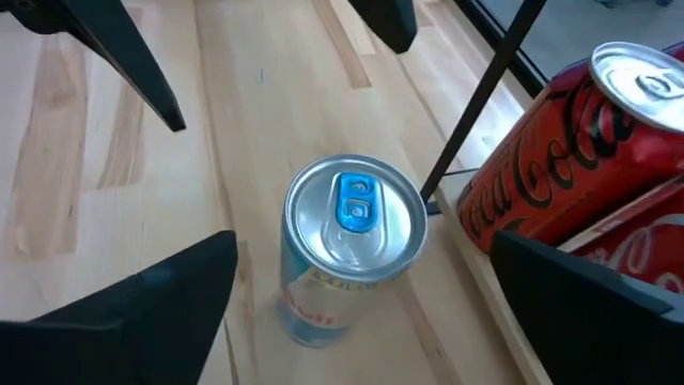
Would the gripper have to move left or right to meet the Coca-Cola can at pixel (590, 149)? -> right
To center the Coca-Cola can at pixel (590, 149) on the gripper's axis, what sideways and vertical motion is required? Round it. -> 0.09 m to the right / 0.02 m up
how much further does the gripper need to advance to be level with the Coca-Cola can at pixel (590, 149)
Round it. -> roughly 0.04 m
